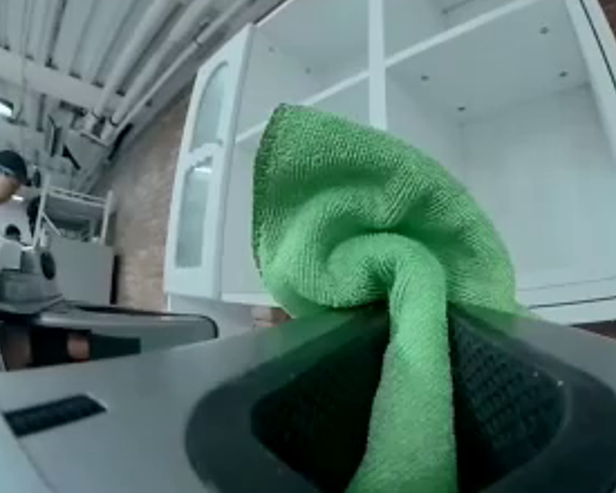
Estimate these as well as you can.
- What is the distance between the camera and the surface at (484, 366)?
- 8.6 centimetres
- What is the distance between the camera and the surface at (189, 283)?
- 81.2 centimetres
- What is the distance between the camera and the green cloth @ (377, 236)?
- 11.0 centimetres
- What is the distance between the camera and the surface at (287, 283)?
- 11.8 centimetres
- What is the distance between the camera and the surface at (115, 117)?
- 275.4 centimetres
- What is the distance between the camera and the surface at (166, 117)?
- 242.5 centimetres
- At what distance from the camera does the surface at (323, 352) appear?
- 8.7 centimetres
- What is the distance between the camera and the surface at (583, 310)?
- 24.3 centimetres
